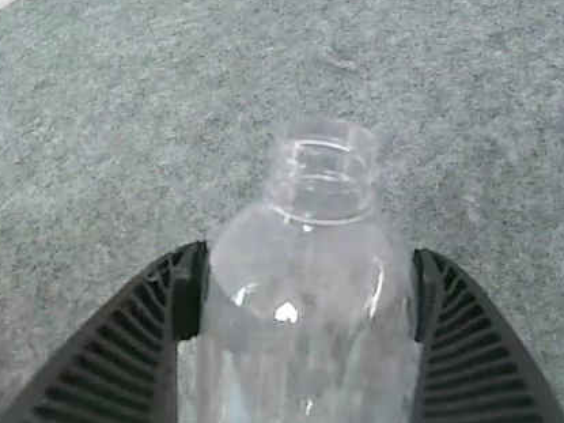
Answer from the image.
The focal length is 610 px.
Along the optical axis, point (x=95, y=51) lies beyond point (x=540, y=234) by 0.137 m.
Seen from the camera, point (x=557, y=303) lies at a depth of 0.223 m.
From the lens, point (x=23, y=207) is about 0.333 m away.
Between point (x=559, y=225) and point (x=135, y=214), the more distant from the lens is point (x=135, y=214).
